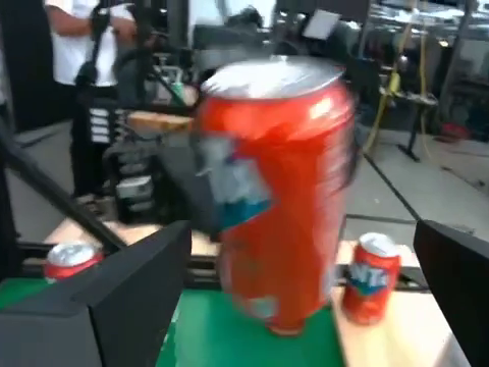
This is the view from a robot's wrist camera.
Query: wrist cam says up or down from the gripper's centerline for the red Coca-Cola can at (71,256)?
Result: Down.
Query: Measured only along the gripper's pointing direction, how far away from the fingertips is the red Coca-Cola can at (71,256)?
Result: ~0.26 m.
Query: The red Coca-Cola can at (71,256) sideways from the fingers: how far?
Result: Left by 0.27 m.
